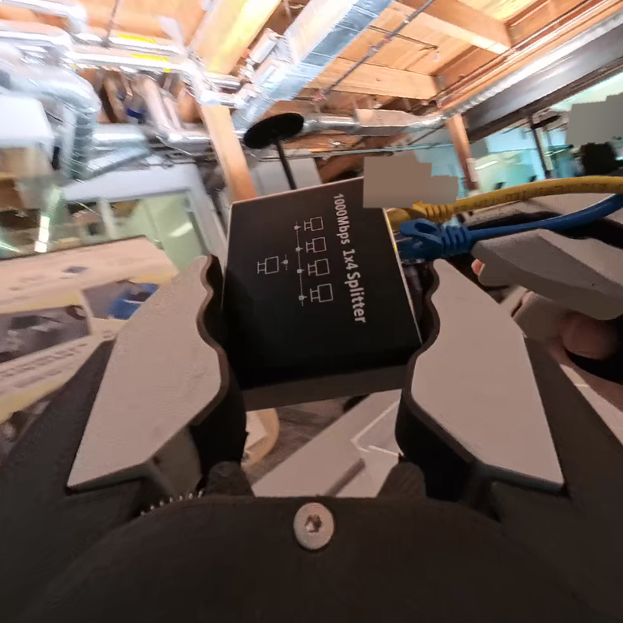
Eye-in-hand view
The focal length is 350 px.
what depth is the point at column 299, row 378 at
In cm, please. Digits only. 10.8
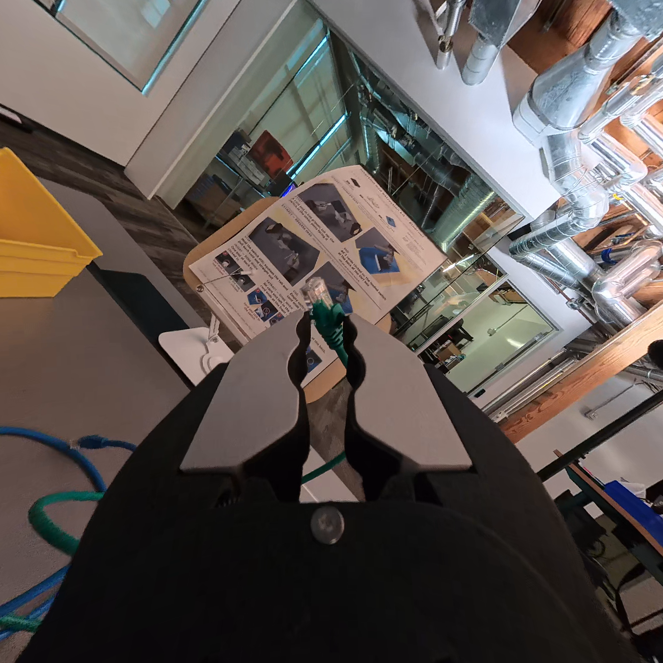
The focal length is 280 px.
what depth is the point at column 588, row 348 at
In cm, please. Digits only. 354.7
